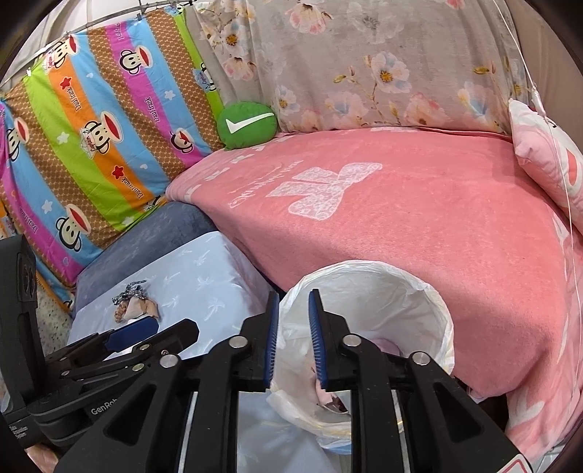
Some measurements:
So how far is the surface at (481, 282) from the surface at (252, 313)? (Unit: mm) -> 353 millimeters
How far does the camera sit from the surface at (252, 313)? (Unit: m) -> 0.361 meters
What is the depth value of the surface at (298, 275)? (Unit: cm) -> 50.0 centimeters
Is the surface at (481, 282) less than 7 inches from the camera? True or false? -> False
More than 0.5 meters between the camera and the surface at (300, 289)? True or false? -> False
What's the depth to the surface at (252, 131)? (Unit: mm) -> 1144 millimeters
